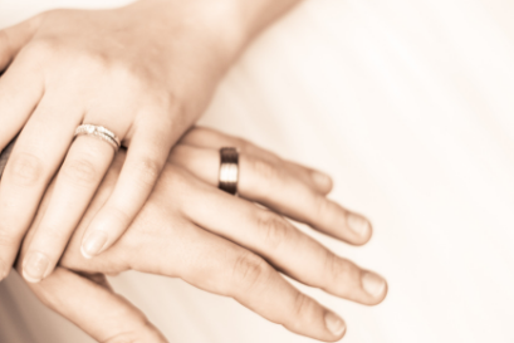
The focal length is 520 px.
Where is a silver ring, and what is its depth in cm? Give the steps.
Pixel: (229, 170)
Edges: (229, 148), (230, 194)
Span in the image = sqrt((230 - 229)^2 + (194 - 148)^2) = 46 px
Physical span: about 2.1 cm
Depth = focal length * physical span / span in the image = 520 * 2.1 / 46 = 23.7 cm
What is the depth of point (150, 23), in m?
0.248
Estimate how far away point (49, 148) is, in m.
0.196
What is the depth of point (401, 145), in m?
0.269
